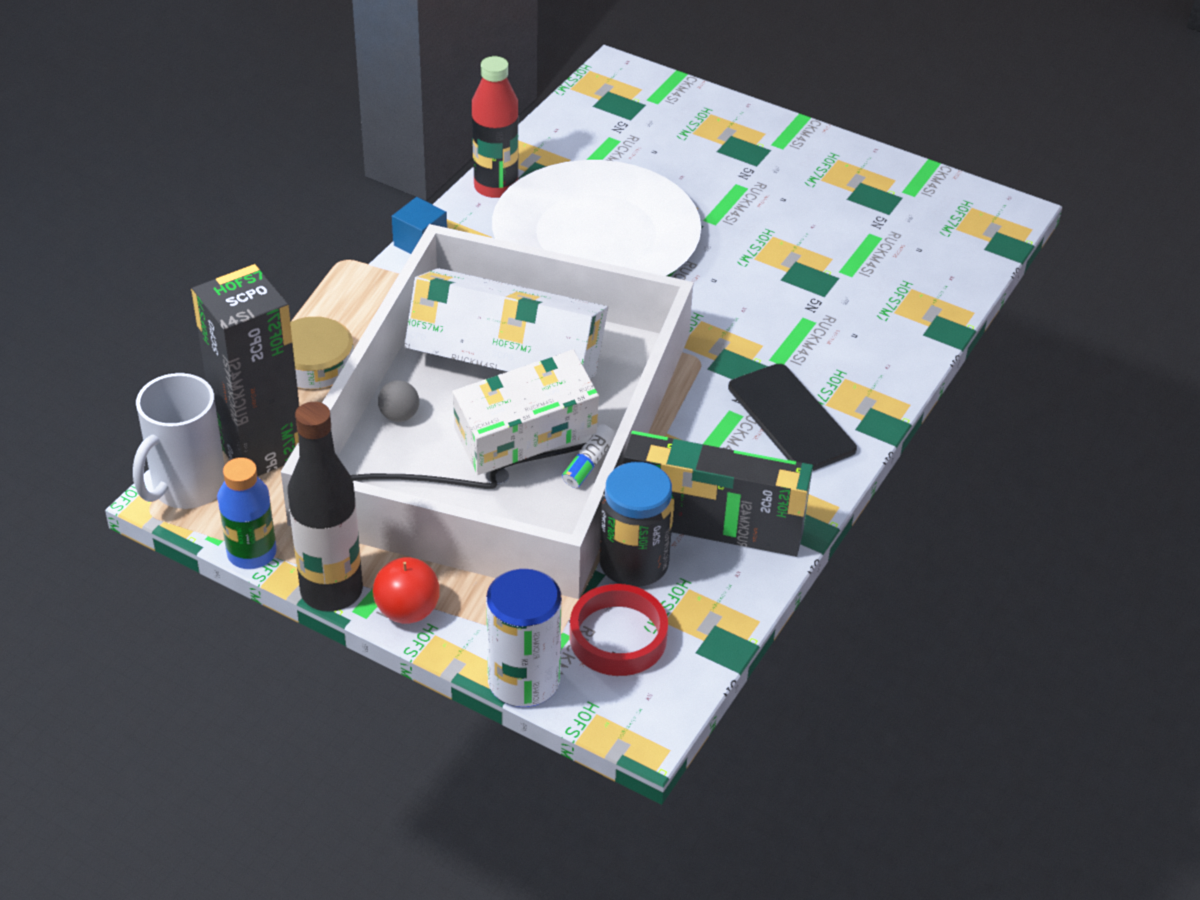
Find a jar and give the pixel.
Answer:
(636, 524)

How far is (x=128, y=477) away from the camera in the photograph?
3024 millimetres

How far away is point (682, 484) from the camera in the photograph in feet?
6.121

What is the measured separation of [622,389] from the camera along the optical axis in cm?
205.6

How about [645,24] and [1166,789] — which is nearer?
[1166,789]

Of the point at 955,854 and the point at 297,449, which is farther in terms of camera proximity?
the point at 955,854

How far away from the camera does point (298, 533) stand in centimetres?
176.9

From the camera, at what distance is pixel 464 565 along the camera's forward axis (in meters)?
1.870

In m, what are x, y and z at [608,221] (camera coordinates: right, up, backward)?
(0.010, 0.265, -2.256)

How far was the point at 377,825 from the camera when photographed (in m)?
2.585

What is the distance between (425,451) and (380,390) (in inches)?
4.08

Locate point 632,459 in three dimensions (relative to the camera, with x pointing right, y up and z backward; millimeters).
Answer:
(31, -9, -1858)

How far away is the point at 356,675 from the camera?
2.762m

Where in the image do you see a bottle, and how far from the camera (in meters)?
(323, 516), 1.741 meters

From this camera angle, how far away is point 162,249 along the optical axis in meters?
3.417

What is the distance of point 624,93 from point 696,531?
0.757 meters

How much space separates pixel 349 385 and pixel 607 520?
0.324 metres

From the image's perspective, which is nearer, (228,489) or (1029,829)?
(228,489)

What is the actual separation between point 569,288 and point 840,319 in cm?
30.3
